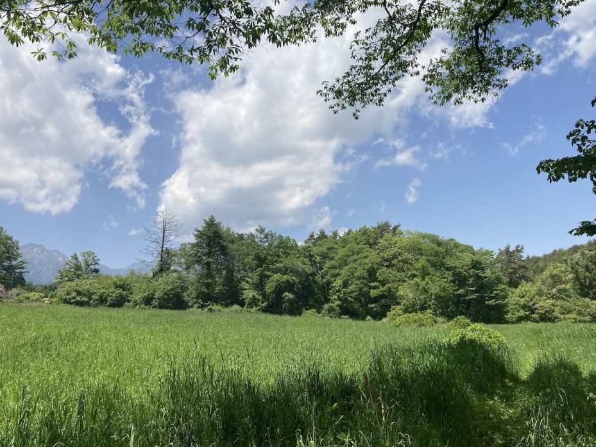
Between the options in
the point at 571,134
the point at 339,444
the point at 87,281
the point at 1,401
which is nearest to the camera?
the point at 339,444

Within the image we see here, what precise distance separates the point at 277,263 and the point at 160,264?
18044 mm

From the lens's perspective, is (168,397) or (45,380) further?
(45,380)

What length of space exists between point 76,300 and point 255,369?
5219 cm

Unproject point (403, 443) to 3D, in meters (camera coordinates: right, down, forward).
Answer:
(1.02, 2.13, 3.09)

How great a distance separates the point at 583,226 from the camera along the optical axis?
20.7ft

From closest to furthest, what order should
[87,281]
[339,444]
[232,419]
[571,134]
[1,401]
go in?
[339,444], [232,419], [1,401], [571,134], [87,281]

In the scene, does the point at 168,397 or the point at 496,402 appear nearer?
the point at 168,397

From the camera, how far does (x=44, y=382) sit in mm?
5537

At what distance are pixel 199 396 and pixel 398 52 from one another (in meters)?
8.57

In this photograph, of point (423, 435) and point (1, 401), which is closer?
point (423, 435)

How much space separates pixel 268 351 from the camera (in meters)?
9.83

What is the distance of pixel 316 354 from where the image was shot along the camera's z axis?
29.5 ft

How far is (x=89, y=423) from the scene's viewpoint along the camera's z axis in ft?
10.9

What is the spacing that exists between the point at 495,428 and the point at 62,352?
9.74 meters

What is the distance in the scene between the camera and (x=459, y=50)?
26.9ft

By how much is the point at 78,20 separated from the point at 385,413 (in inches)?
273

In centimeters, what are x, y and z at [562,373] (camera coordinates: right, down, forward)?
(500, 284, 596)

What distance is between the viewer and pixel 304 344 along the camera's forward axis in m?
11.6

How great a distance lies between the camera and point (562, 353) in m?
8.84

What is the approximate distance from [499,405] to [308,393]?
306cm

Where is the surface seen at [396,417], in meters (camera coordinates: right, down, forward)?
(1.26, 2.47, 4.06)

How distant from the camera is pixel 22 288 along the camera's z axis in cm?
7640
